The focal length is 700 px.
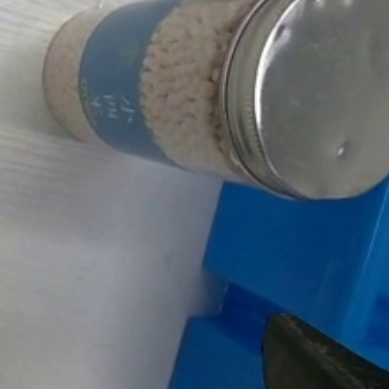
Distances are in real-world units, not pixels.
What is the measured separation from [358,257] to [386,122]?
0.243 feet

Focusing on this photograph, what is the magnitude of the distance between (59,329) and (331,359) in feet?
0.73

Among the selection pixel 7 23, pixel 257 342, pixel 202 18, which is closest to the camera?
pixel 202 18

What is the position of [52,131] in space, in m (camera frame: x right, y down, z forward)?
(-0.062, -0.027, 0.299)

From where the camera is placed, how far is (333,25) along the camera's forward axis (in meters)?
0.18

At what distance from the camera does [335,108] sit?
0.18 metres

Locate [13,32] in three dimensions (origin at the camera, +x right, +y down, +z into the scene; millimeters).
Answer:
(-75, -66, 283)

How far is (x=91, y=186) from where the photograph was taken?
0.31 meters

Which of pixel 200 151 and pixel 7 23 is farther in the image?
pixel 7 23

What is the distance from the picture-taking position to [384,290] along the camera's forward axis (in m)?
0.41

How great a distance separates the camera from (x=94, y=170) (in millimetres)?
312

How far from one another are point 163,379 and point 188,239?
0.07 meters

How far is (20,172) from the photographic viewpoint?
11.58 inches

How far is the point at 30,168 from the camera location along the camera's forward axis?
29.6 cm

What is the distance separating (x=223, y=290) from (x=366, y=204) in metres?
0.12

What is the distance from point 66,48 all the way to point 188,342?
0.16m

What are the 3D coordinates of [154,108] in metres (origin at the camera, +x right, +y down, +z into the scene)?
(-0.013, -0.026, 0.214)

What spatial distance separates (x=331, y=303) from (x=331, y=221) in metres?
0.03

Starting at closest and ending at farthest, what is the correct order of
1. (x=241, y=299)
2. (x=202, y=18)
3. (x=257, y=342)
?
(x=202, y=18) → (x=257, y=342) → (x=241, y=299)

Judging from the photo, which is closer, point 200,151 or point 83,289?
point 200,151

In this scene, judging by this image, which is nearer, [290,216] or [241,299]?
[290,216]

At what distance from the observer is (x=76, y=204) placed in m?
0.31

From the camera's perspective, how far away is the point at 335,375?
108mm
